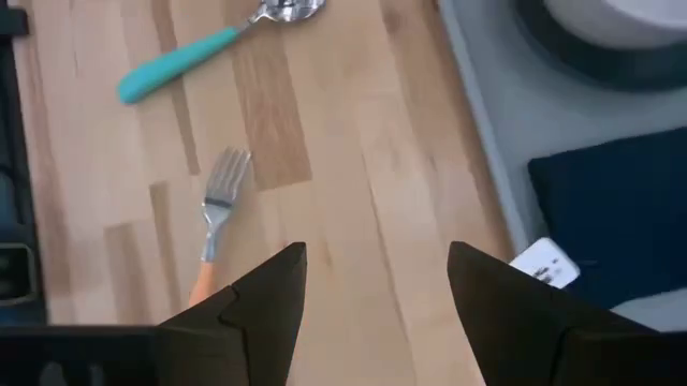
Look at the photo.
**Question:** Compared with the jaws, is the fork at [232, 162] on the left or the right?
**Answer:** Left.

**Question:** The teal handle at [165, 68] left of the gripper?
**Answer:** Yes.

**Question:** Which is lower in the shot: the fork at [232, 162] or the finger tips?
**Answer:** The finger tips.

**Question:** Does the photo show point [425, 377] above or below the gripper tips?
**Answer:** Below.

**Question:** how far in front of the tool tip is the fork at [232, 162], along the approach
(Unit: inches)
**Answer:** About 7.1 in.

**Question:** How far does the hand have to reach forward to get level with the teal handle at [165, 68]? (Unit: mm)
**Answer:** About 206 mm.

